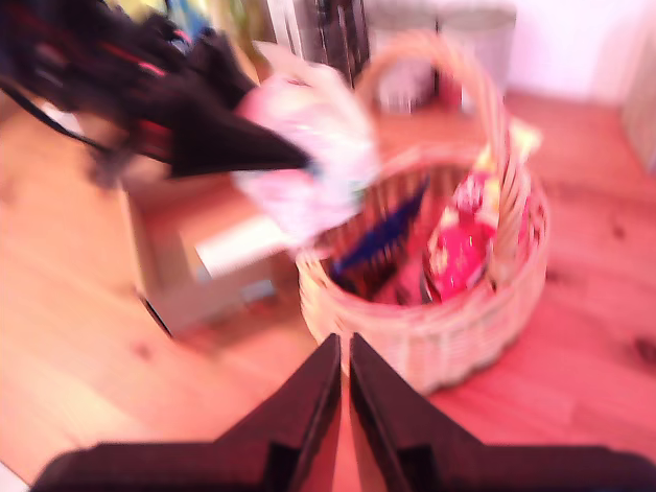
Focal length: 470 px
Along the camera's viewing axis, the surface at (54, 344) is 0.502 m out.
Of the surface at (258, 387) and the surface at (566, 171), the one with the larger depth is the surface at (566, 171).
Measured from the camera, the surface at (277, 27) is 0.750 m away.
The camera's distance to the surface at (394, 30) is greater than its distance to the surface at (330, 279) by 0.290 m.
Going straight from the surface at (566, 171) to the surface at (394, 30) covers 0.296 m.
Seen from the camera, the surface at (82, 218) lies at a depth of 0.645 m.
